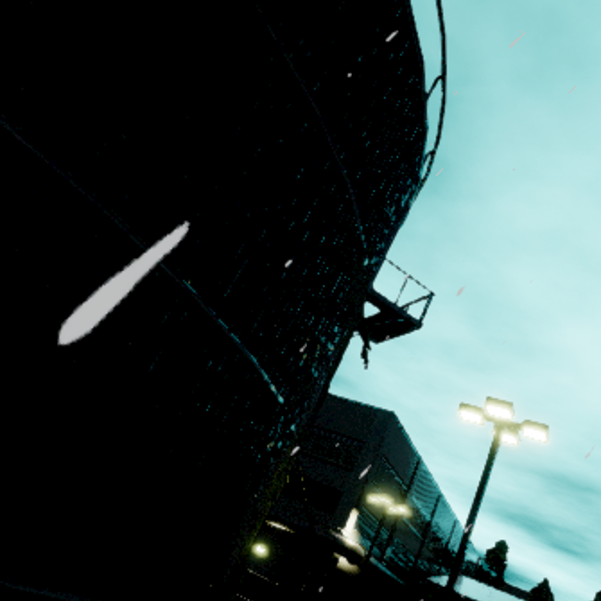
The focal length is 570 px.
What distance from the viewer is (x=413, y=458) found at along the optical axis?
39.8 m

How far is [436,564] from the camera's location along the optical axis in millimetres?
49375

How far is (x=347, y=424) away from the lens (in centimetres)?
3585

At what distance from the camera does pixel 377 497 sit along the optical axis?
3207cm

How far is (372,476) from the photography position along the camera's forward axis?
33682 millimetres

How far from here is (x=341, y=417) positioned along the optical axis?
36.3 metres

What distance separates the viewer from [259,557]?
33.4m

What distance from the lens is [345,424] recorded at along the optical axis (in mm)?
35926

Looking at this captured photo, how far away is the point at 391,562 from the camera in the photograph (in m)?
39.6
